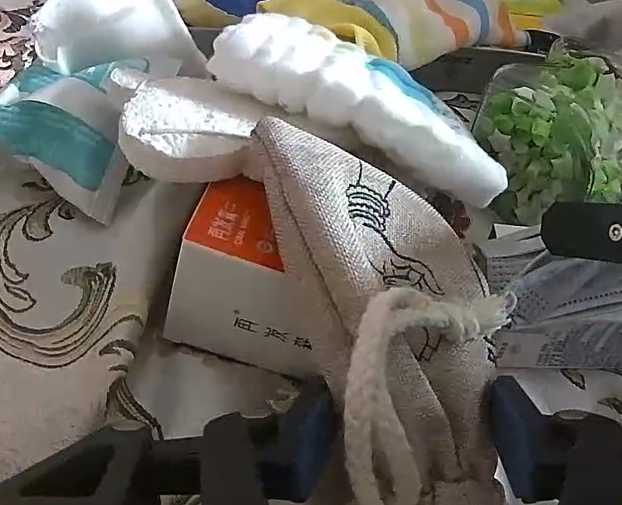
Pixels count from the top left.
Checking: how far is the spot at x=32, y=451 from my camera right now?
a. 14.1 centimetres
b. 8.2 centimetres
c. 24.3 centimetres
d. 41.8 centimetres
a.
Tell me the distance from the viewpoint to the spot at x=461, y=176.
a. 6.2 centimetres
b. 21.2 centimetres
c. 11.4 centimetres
b.
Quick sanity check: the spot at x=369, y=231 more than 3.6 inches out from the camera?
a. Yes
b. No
a.
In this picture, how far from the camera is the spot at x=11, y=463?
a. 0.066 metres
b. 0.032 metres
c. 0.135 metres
c.
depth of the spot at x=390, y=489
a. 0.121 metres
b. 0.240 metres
a.
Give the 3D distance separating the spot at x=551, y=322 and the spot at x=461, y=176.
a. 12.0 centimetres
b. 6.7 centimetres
b.
